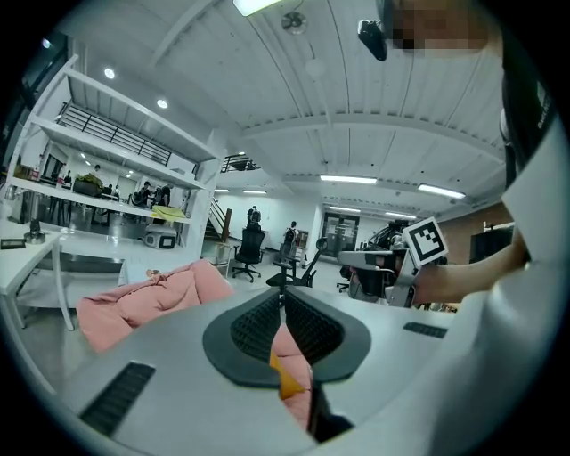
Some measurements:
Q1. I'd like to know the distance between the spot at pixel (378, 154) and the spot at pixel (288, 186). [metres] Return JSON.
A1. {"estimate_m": 2.917}

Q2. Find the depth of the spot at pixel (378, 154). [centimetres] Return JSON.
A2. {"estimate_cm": 208.5}

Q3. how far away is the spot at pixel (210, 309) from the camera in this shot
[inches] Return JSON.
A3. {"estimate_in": 2.7}

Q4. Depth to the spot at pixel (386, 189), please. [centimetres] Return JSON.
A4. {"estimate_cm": 319.0}

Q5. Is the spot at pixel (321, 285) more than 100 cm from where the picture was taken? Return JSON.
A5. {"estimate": true}

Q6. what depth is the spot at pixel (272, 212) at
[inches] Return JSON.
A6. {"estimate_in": 198.4}

